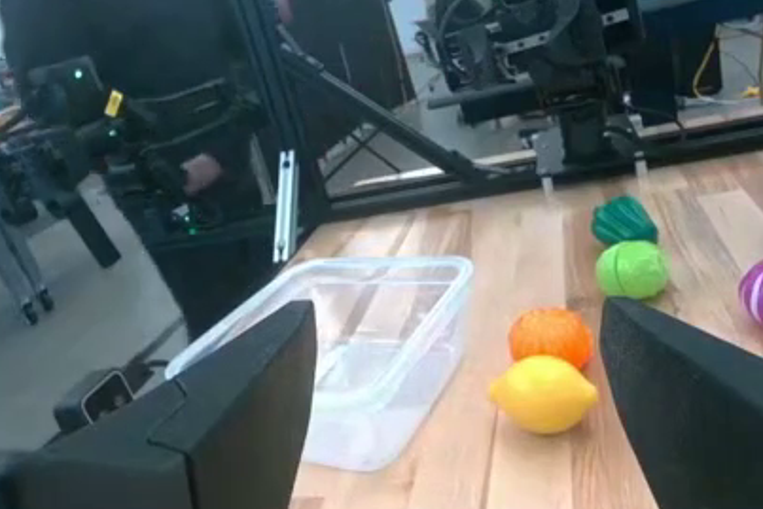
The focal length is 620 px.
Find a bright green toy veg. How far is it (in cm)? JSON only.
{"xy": [633, 271], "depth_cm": 44.9}
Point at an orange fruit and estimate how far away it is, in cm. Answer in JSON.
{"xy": [548, 333], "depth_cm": 39.5}
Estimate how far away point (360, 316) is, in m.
0.54
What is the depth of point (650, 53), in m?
1.08
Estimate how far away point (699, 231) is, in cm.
54.6
